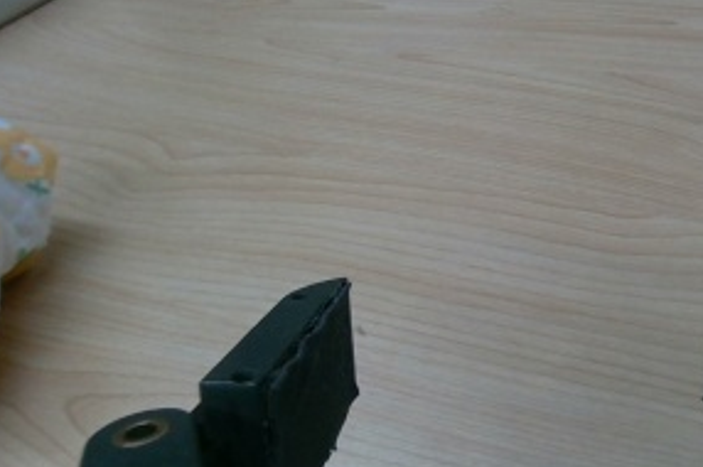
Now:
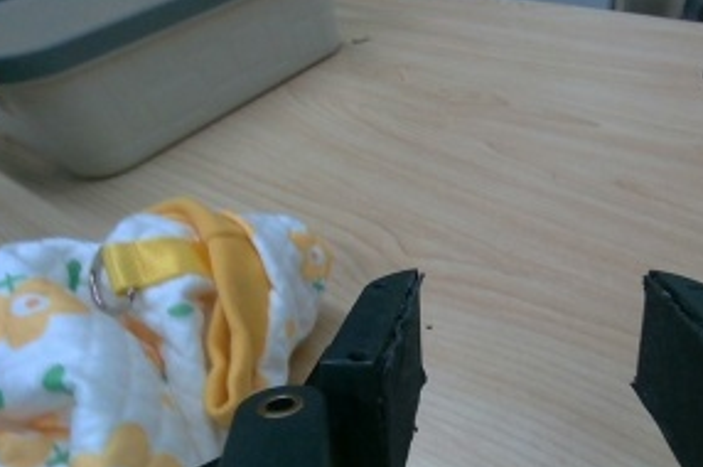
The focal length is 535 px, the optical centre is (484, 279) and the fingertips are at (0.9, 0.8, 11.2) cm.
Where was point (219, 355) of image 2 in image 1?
out of view
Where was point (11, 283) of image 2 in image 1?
out of view
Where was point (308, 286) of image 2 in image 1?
[19, 187]
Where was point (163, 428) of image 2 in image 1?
out of view
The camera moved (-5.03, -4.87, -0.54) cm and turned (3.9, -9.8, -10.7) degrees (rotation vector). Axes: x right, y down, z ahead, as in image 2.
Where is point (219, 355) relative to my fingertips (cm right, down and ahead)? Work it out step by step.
In image 1: out of view, so can't triangulate
Estimated depth ≈ 17.9 cm
Right of the camera = (x - centre x) · depth / focal length = (219 - 484) · 17.9 / 535 = -8.9 cm
Down from the camera = (y - centre y) · depth / focal length = (355 - 279) · 17.9 / 535 = 2.5 cm
From the fingertips = (right, down, depth) - fingertips = (-8.9, 2.5, 17.9) - (0.9, 0.8, 11.2) = (-9.8, 1.7, 6.7) cm
Between the fingers? no
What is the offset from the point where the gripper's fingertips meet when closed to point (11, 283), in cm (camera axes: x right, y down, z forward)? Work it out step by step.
In image 1: out of view, so can't triangulate
Estimated depth ≈ 16.4 cm
Right of the camera ≈ -14.7 cm
Down from the camera ≈ 0.1 cm
From the fingertips = (right, down, depth) - fingertips = (-14.7, 0.1, 16.4) - (0.9, 0.8, 11.2) = (-15.6, -0.7, 5.2) cm
Between the fingers? no
